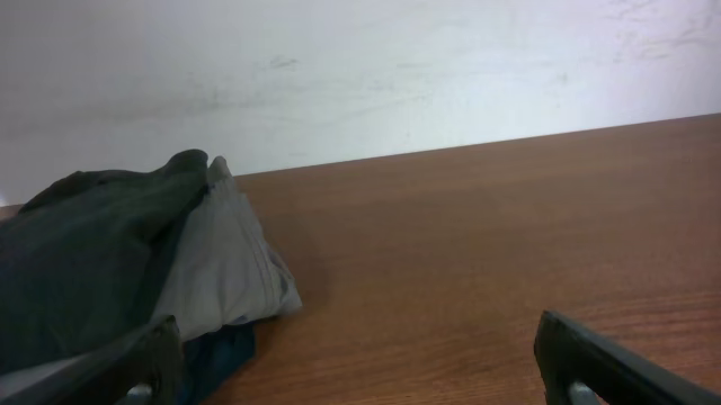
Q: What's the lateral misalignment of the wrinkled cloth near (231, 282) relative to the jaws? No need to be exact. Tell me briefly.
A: Roughly 0.10 meters to the left.
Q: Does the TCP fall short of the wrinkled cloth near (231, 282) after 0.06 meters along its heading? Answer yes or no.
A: Yes.
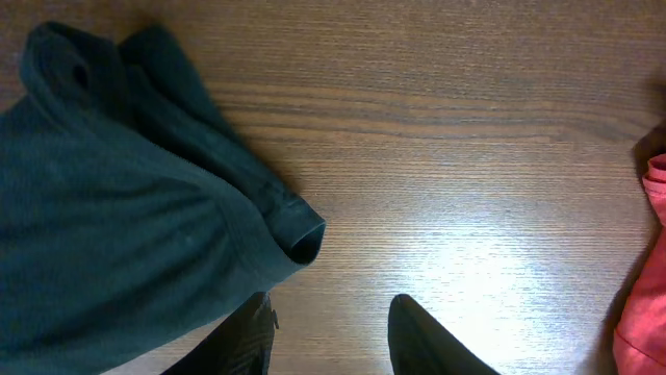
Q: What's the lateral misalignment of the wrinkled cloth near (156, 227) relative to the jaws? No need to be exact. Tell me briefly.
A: Roughly 0.12 meters to the left.
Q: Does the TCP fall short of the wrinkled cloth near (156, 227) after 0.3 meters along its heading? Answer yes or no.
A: No.
